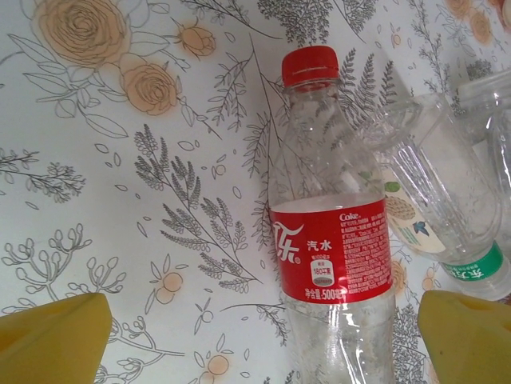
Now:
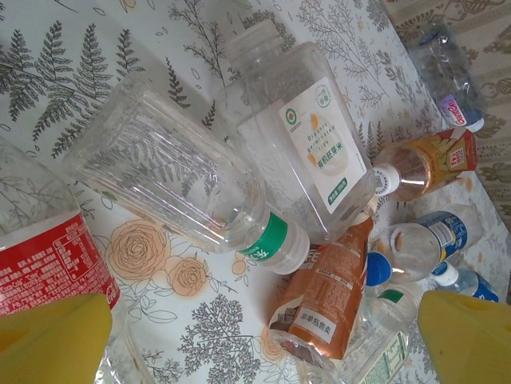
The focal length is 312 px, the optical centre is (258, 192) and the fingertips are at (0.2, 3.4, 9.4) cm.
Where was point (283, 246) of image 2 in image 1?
[496, 273]
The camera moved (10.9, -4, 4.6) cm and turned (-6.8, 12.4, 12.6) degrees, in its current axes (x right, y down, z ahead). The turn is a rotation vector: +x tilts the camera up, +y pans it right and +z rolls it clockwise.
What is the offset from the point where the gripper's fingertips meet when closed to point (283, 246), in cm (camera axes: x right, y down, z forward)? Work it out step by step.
Match in image 1: (496, 273)
Lens distortion: small
Without the rotation = (496, 273) rotated by (6.8, -12.4, -12.6) degrees = (407, 188)
Shift in x = 407 - 283 = 124 px
Pixels from centre = 407 - 258 = 149 px
Depth = (focal length * move right - pixels from centre * move ahead) / shift = (312 * 10.9 - 149 * 4.6) / 124 = (3400.8 - 685.4) / 124 = 2715.4 / 124 = 21.9 cm
Right of the camera = (x - centre x) * depth / focal length = (283 - 258) * 21.9 / 312 = 1.8 cm
Down from the camera = (y - centre y) * depth / focal length = (246 - 192) * 21.9 / 312 = 3.8 cm
From the fingertips = (right, down, depth) - fingertips = (1.8, 3.8, 21.9) - (0.2, 3.4, 9.4) = (1.6, 0.4, 12.5) cm
Between the fingers? no
